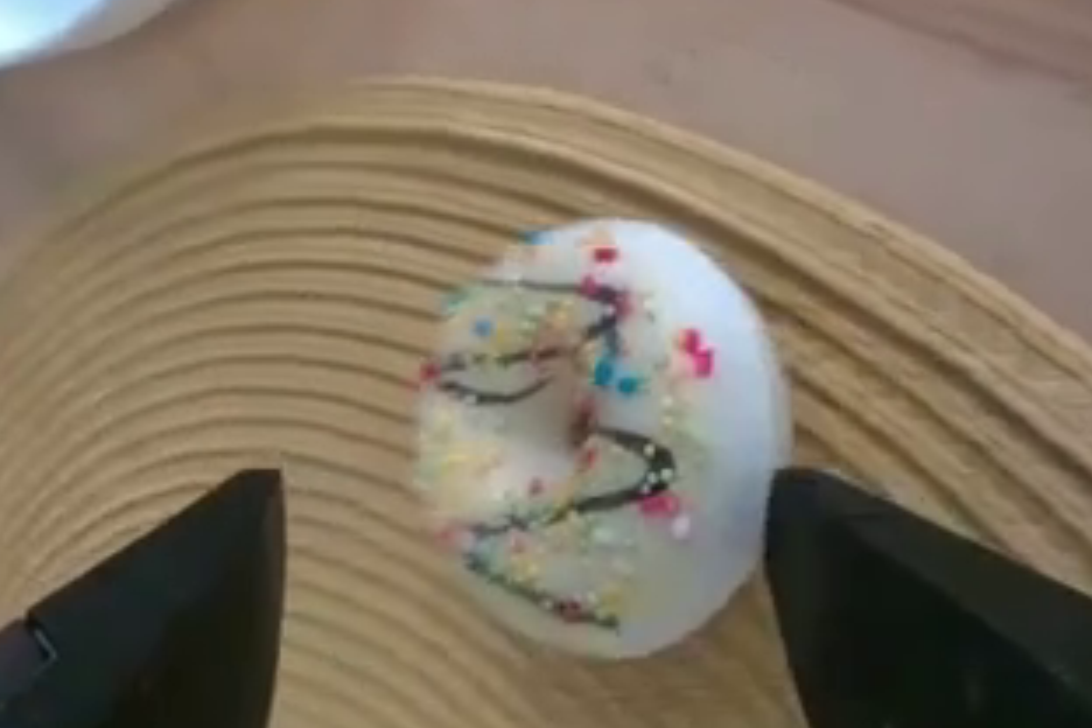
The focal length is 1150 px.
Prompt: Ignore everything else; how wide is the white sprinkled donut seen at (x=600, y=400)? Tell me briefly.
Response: 41 mm wide.

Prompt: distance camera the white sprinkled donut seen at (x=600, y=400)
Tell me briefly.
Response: Close to 119 mm.

